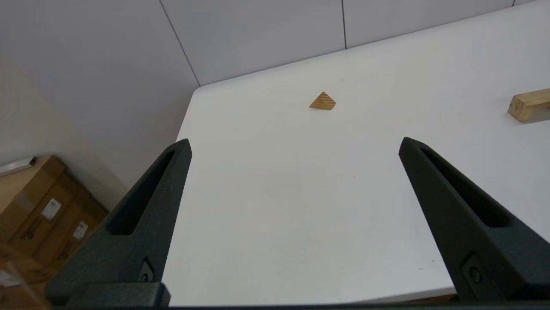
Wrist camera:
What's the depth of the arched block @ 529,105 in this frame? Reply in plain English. The arched block @ 529,105 sits 37.6 cm from the camera.
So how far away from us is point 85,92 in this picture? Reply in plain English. The z-distance from the camera to point 85,92 is 75.6 cm.
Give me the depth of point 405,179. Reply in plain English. Measured from the camera, point 405,179 is 37.3 cm away.
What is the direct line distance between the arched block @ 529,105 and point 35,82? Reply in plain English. Measured point to point, the arched block @ 529,105 and point 35,82 are 105.7 cm apart.
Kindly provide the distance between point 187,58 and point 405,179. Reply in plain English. Point 187,58 and point 405,179 sit about 60.0 cm from each other.
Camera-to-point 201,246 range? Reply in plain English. Point 201,246 lies at roughly 36.9 cm from the camera.
